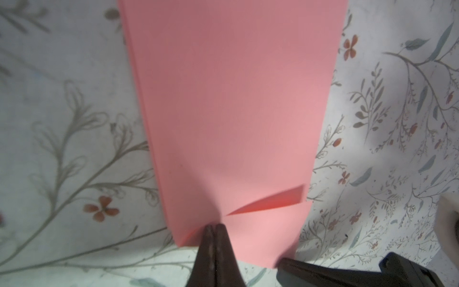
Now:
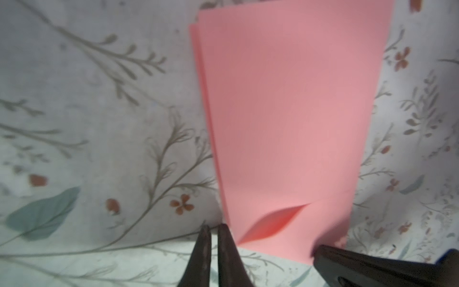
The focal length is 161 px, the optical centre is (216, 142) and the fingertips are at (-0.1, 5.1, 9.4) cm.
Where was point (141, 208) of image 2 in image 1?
[40, 217]
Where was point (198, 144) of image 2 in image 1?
[115, 132]
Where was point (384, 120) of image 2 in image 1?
[335, 112]
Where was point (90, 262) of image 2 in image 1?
out of view
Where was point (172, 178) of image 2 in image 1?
[82, 177]
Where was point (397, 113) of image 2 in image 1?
[347, 105]
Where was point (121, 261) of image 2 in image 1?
[18, 285]
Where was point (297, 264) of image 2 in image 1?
[254, 263]
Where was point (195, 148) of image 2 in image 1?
[112, 138]
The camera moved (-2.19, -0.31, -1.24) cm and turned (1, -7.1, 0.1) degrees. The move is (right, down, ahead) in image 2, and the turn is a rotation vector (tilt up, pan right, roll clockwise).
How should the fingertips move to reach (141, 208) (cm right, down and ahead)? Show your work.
Match in image 1: (40, 217)
Lens distortion: small
Without the rotation = (40, 217) rotated by (-1, 7.1, -0.1) degrees = (78, 212)
Disparity in x = 78 - 141 = -63 px
Pixels from centre = 78 - 216 = -138 px
Depth = (focal length · move right - pixels from centre · move ahead) / disparity = (161 · (-2.19) - (-138) · (-1.24)) / (-63) = (-352.59 - 171.12) / (-63) = -523.71 / (-63) = 8.3 cm
Right of the camera ≈ -3.8 cm
Down from the camera ≈ 3.2 cm
From the fingertips = (right, down, depth) - fingertips = (-3.8, 3.2, 8.3) - (-0.1, 5.1, 9.4) = (-3.7, -1.9, -1.1) cm
Would closing now pinch that exact spot? no
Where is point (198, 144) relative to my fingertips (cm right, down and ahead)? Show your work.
Match in image 1: (115, 132)
Lens distortion: small
Without the rotation = (115, 132) rotated by (-1, 7.1, -0.1) degrees = (141, 136)
Disparity in x = 141 - 198 = -57 px
Pixels from centre = 141 - 216 = -75 px
Depth = (focal length · move right - pixels from centre · move ahead) / disparity = (161 · (-2.19) - (-75) · (-1.24)) / (-57) = (-352.59 - 93) / (-57) = -445.59 / (-57) = 7.8 cm
Right of the camera = (x - centre x) · depth / focal length = (198 - 216) · 7.8 / 161 = -0.9 cm
Down from the camera = (y - centre y) · depth / focal length = (144 - 142) · 7.8 / 161 = 0.1 cm
From the fingertips = (right, down, depth) - fingertips = (-0.9, 0.1, 7.8) - (-0.1, 5.1, 9.4) = (-0.8, -5.0, -1.6) cm
Would closing now pinch that exact spot? no
